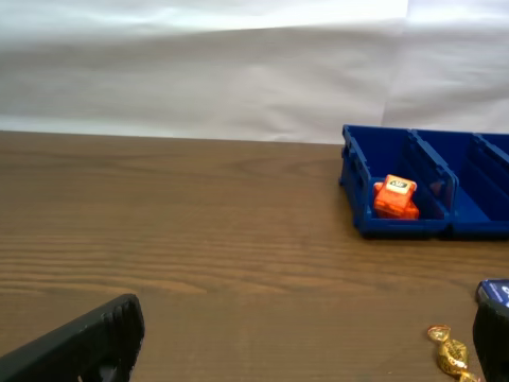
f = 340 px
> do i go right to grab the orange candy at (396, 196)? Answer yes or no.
Yes
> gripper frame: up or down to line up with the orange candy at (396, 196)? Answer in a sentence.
To aim directly at the orange candy at (396, 196), the end effector must shift, in its own frame, down.
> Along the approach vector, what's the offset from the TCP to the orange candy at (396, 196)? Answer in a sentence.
Along the tool axis, the orange candy at (396, 196) sits beyond the tool tip by 0.292 meters.
